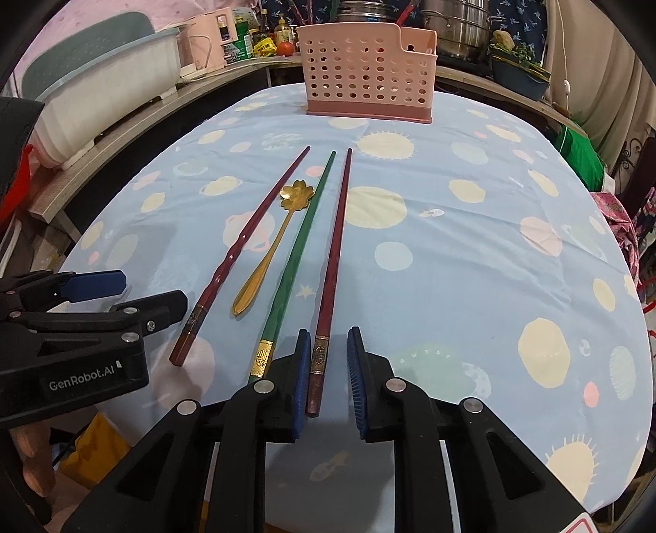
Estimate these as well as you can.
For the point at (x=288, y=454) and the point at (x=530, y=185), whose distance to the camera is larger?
point at (x=530, y=185)
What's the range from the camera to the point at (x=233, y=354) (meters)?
0.128
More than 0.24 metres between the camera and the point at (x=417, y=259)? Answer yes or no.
no
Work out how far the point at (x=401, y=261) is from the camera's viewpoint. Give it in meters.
0.156
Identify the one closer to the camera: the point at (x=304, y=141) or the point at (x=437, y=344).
point at (x=437, y=344)
